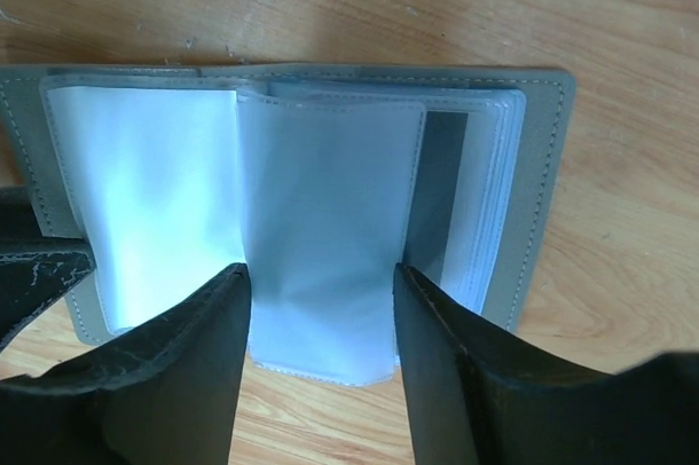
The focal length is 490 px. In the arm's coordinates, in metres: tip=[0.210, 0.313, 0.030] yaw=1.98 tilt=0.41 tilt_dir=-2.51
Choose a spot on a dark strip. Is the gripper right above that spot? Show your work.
Dark strip: pixel (446, 192)
Where the gripper would land: (303, 277)
Offset right in the picture ≈ 0.040 m
Offset up in the picture ≈ 0.029 m
Picture right, in the arm's axes = (cos(yaw), sin(yaw)) = (cos(1.98), sin(1.98)) = (-0.398, 0.917)
Picture up, in the arm's axes = (-sin(yaw), cos(yaw)) = (-0.917, -0.398)
Move = offset right × picture right + offset up × picture up = 0.040 × (-0.398, 0.917) + 0.029 × (-0.917, -0.398) = (-0.043, 0.025) m
Target = tip + move = (0.210, 0.313) + (-0.043, 0.025) = (0.167, 0.338) m
Length of the move = √((-0.043)² + 0.025²) = 0.050 m
Lined up (within 0.02 m)? 0.050 ≥ 0.02, so no
